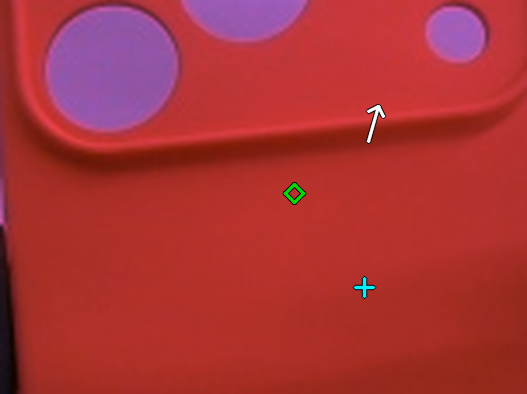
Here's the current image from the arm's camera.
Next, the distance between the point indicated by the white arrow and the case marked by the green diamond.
1.4 centimeters.
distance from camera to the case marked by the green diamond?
8.7 centimeters.
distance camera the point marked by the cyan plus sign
8.6 centimeters.
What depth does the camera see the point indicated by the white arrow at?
8.9 centimeters.
